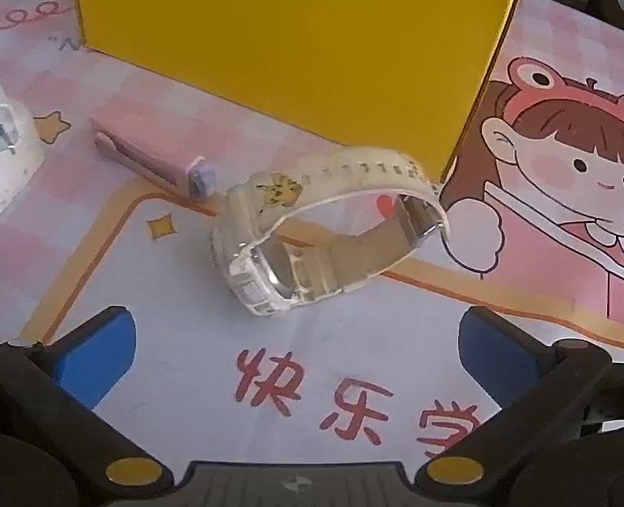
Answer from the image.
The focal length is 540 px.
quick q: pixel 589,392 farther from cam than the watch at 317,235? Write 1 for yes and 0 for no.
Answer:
0
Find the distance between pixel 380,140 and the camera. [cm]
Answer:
27.2 centimetres
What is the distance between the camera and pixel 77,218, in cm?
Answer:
24.1 centimetres
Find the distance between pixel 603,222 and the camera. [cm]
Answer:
28.0 centimetres
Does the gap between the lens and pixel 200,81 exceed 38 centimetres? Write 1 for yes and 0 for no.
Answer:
0
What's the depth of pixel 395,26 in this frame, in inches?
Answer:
8.5 inches
